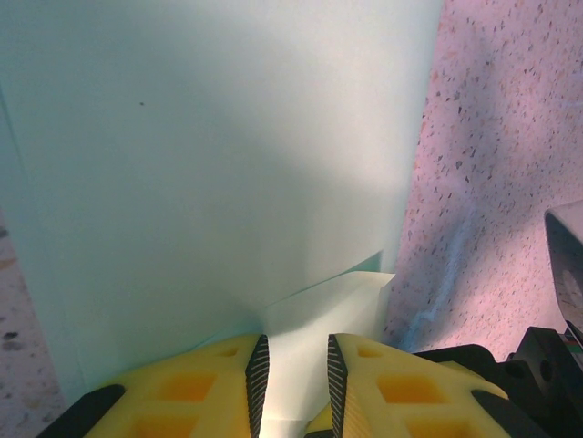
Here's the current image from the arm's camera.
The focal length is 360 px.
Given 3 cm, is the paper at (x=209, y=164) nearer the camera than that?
no
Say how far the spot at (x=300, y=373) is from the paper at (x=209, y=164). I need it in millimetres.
I get 75 mm.
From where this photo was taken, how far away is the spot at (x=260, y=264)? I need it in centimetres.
Around 8.4 cm.
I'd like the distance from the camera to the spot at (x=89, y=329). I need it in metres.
Roughly 0.063 m.
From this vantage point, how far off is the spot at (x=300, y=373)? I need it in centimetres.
I'd estimate 11.0 cm.
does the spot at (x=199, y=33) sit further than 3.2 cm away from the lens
yes
